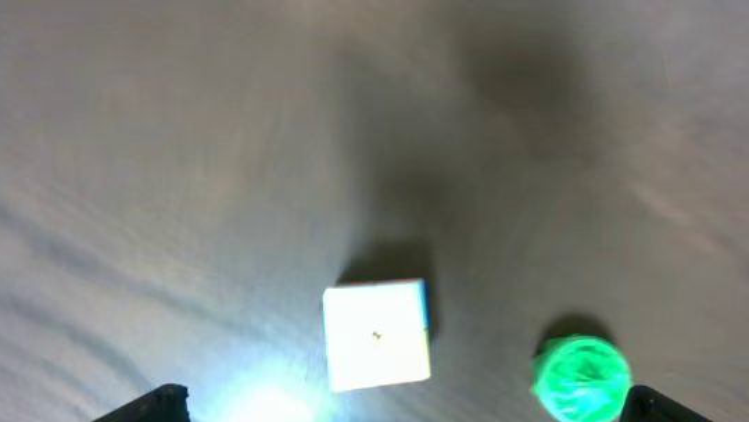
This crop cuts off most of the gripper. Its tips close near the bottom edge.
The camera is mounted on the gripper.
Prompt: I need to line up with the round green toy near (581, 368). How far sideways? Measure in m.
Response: 0.106 m right.

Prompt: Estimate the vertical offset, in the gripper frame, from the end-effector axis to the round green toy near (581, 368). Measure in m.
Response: 0.103 m down.

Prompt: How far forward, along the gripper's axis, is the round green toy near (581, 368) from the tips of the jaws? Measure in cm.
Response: 13.2 cm.

